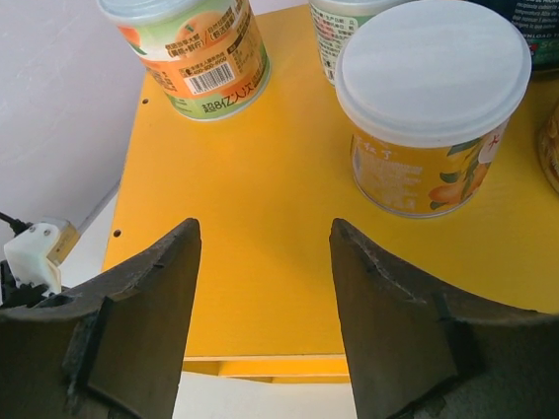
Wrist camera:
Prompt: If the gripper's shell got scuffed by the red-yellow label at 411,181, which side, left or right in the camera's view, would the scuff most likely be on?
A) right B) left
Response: A

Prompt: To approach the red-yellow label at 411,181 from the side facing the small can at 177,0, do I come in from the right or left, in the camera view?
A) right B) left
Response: B

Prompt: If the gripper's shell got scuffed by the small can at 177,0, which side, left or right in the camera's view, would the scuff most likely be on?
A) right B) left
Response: B

